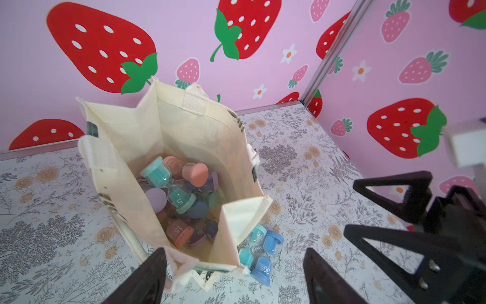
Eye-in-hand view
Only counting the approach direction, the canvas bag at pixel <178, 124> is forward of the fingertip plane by 24.4cm.
